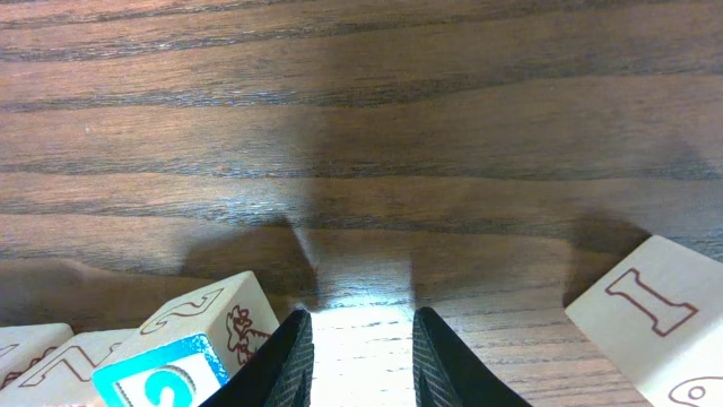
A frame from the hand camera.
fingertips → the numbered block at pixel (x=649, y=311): 66 mm
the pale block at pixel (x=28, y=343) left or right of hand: left
